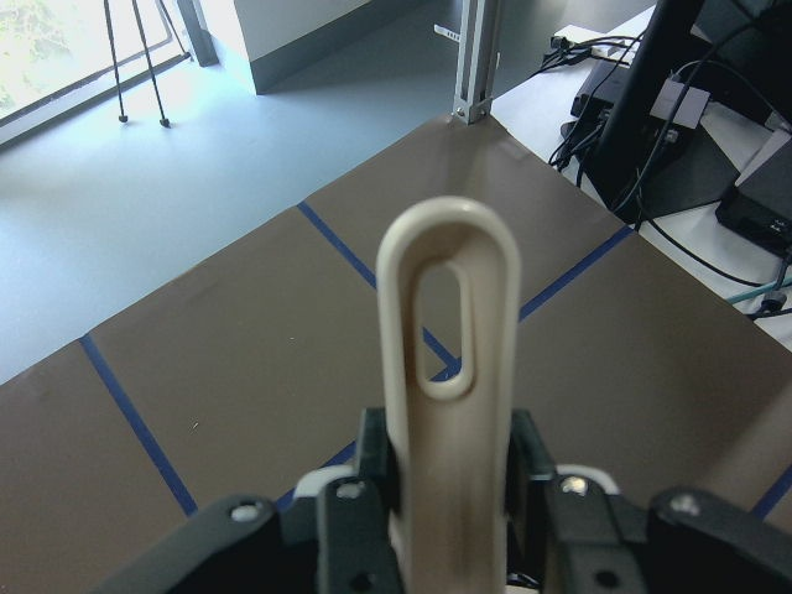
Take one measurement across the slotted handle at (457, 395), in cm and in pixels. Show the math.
Real size ~ 3.0 cm
Edges: (385, 395), (511, 395)
Size in the image = 511 - 385 = 126 px
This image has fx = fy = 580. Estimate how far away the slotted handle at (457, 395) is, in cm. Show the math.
Distance from the camera = focal length * real size / size in the image = 580 * 3.0 / 126 = 13.8 cm
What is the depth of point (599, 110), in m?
0.692
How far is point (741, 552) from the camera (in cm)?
9.0
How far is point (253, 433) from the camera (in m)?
0.474
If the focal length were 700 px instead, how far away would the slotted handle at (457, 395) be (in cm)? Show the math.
Distance from the camera = focal length * real size / size in the image = 700 * 3.0 / 126 = 16.7 cm
